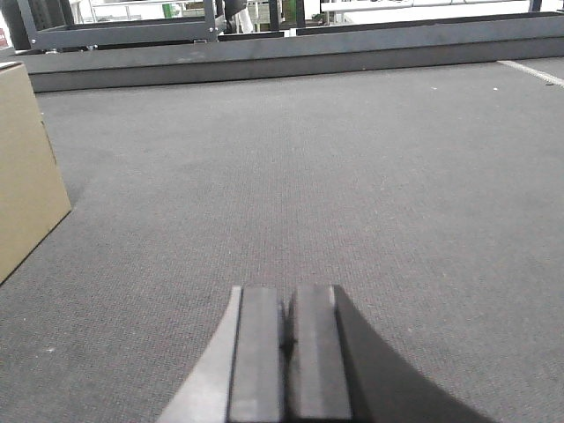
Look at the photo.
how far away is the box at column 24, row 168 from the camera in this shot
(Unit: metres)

approximately 0.393 metres

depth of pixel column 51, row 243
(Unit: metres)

approximately 0.398 metres

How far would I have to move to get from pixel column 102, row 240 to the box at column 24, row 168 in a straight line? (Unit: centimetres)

approximately 9.3 centimetres

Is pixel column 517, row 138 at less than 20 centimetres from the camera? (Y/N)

N

